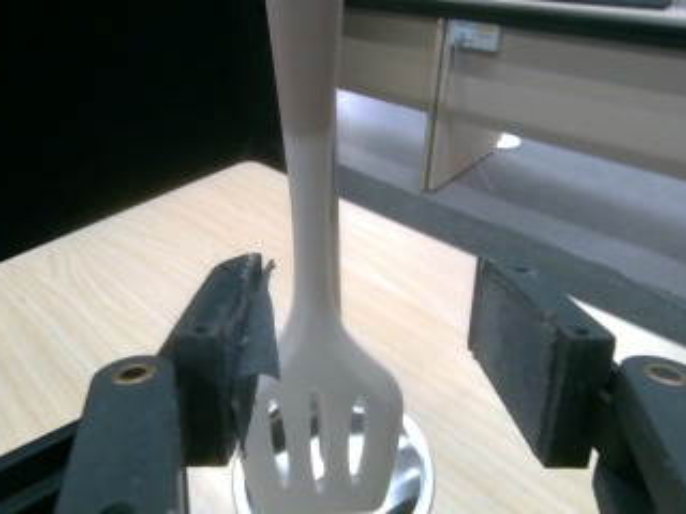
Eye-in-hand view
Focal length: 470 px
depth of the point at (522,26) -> about 103.8cm
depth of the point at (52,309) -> about 48.4cm
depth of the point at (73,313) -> about 47.8cm
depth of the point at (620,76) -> about 136.1cm
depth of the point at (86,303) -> about 49.2cm
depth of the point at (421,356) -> about 43.7cm
